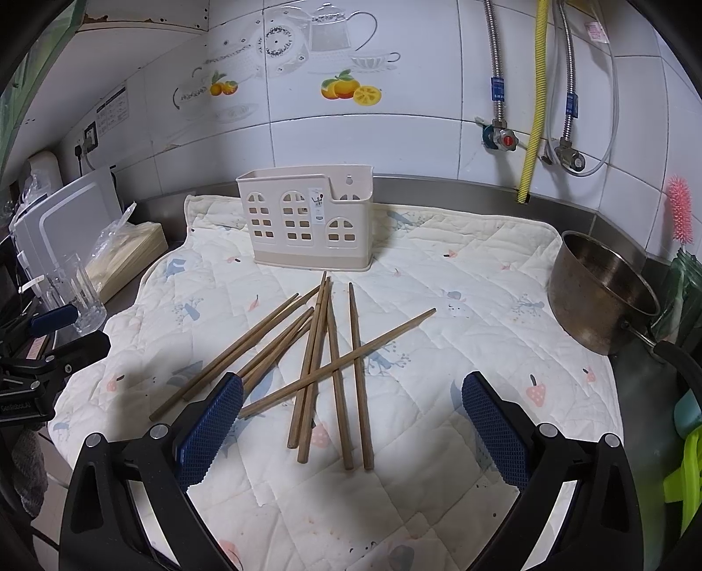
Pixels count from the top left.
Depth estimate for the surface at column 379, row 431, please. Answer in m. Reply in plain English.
The z-distance from the camera to the surface at column 379, row 431 is 0.202 m.
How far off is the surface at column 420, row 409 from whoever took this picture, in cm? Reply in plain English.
Measured from the camera, the surface at column 420, row 409 is 21.6 cm away.
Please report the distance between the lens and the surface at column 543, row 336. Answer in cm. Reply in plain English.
From where the picture was taken, the surface at column 543, row 336 is about 26.8 cm away.
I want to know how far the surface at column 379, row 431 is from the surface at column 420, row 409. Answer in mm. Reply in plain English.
distance from the surface at column 379, row 431 to the surface at column 420, row 409 is roughly 41 mm
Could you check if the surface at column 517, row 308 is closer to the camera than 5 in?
Nope
